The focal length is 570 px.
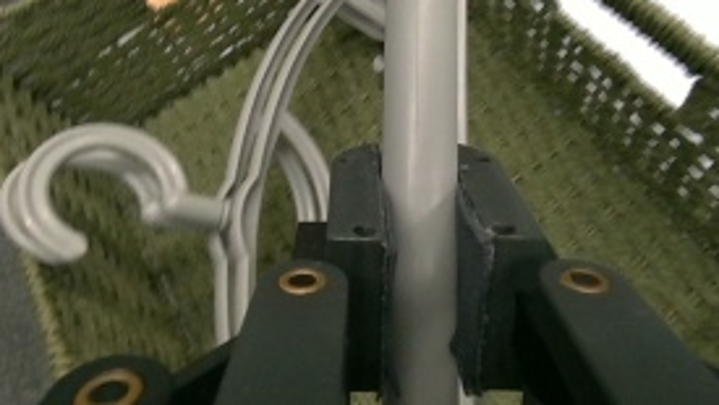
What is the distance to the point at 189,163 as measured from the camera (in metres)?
0.35

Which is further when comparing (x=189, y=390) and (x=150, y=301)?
(x=150, y=301)

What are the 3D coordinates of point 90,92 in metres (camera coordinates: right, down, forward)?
(-0.164, -0.067, 0.339)

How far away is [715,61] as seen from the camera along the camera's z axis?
196mm

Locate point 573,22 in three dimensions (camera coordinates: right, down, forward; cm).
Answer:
(10.2, -8.6, 26.4)

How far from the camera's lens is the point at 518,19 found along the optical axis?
0.995ft

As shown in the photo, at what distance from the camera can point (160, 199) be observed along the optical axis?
0.24 m

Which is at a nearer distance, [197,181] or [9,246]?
[197,181]

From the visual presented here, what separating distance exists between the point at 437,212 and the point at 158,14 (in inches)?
11.43

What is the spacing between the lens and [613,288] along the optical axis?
2.84 inches

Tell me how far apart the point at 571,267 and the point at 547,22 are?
234mm

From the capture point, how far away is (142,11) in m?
0.32

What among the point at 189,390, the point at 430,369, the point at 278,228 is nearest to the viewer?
the point at 189,390

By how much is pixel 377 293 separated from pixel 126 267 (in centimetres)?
25.2

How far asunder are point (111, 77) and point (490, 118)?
0.754 ft

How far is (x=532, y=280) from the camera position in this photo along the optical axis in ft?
0.27

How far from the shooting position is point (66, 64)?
1.038 feet

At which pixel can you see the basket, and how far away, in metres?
[607, 131], 0.295 metres
